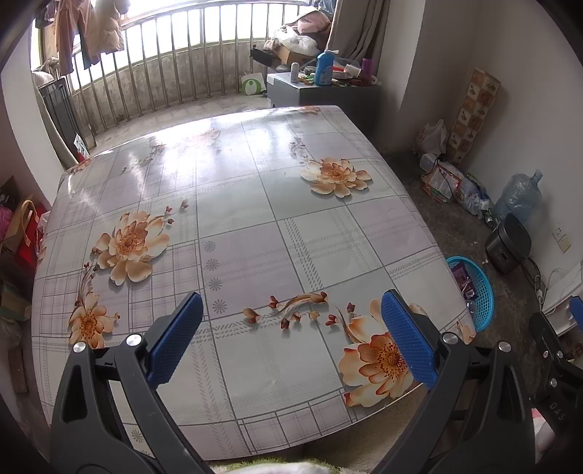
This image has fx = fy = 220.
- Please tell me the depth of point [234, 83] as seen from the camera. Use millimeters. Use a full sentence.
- The distance between the lens and point [234, 83] is 1882 millimeters.
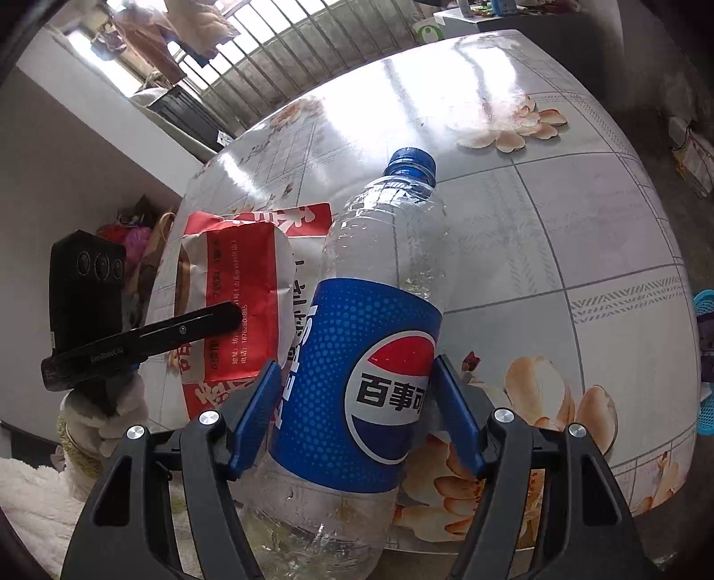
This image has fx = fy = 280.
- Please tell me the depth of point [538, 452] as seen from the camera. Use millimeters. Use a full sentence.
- The distance between the lens and point [538, 452] is 61 millimeters.
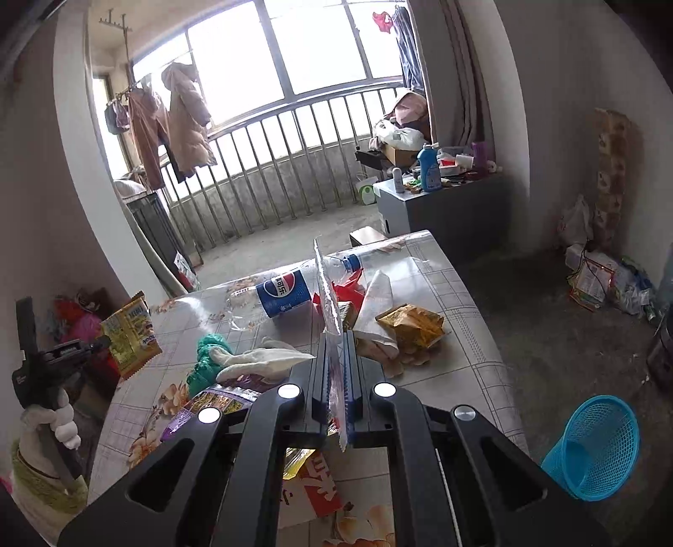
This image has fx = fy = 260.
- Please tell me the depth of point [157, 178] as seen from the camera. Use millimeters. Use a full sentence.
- The distance between the lens and point [157, 178] is 1496 millimeters.
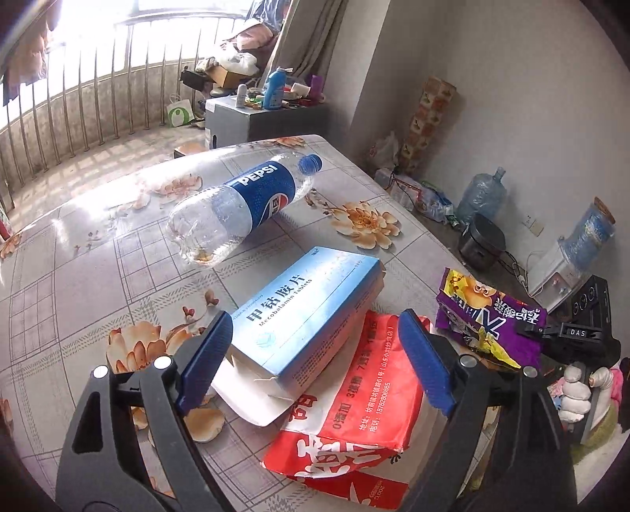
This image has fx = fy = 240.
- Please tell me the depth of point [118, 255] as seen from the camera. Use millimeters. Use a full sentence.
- The distance between the lens and point [118, 255] is 205 millimeters.
